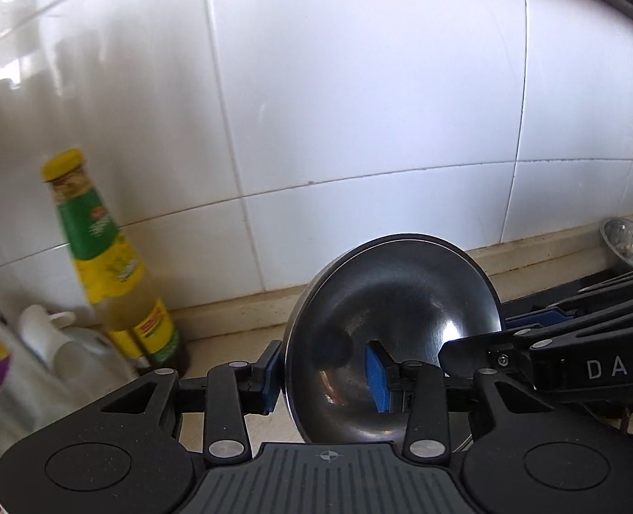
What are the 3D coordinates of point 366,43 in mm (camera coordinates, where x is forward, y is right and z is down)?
(252, 42, -187)

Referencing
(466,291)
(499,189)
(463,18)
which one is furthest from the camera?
(499,189)

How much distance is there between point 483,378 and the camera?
0.083 metres

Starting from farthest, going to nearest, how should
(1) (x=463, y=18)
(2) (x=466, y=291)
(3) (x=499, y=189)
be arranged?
1. (3) (x=499, y=189)
2. (1) (x=463, y=18)
3. (2) (x=466, y=291)

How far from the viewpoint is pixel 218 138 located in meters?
0.282

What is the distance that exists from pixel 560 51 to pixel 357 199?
0.308 m

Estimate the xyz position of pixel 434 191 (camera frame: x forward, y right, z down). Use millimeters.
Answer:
(350, 128, -72)

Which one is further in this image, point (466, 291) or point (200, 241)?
point (200, 241)

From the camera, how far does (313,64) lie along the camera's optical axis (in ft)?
0.847

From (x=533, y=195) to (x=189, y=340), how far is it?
1.564ft

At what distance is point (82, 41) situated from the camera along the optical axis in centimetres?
19.7

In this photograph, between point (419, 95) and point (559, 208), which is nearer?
point (419, 95)

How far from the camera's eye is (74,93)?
0.222 meters

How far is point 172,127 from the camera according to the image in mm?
266

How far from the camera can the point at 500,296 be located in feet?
1.278

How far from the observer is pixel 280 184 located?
1.042 ft

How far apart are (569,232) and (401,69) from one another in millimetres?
369

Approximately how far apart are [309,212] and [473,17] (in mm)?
263

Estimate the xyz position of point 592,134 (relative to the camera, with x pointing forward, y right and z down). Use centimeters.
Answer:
(32.9, 37.6, -17.5)

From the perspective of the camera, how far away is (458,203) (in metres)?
0.364

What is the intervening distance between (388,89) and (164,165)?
0.709 ft

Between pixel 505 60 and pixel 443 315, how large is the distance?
289mm
